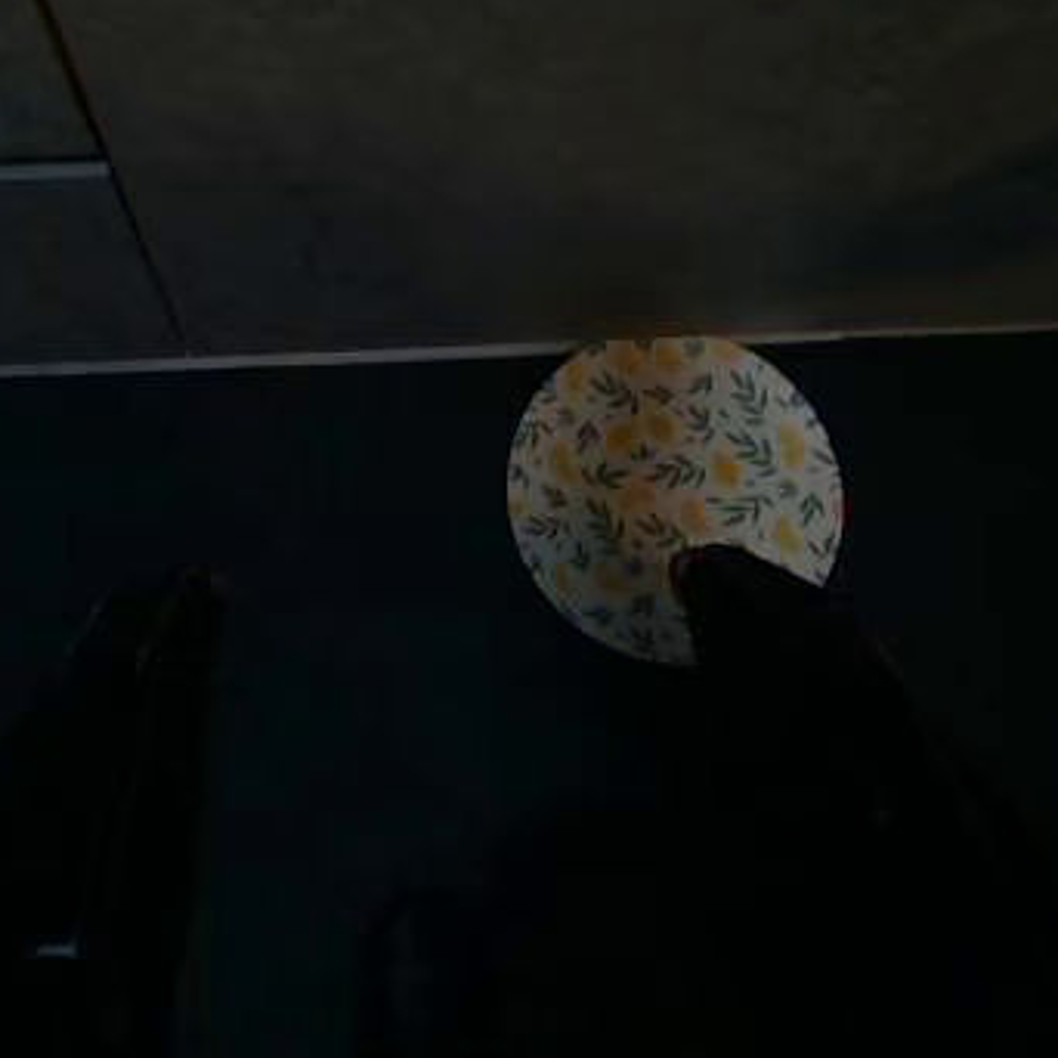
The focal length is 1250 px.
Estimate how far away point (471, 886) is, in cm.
66.5
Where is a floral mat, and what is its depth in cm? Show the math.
Pixel: (675, 493)
Opposite edges: (524, 565), (811, 406)
Size in pixels = sqrt((811 - 524)^2 + (565 - 406)^2) = 328 px
Actual size ≈ 19.1 cm
Depth = focal length * actual size / size in pixels = 1250 * 19.1 / 328 = 72.8 cm
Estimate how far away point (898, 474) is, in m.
0.718
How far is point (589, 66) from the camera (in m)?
0.347
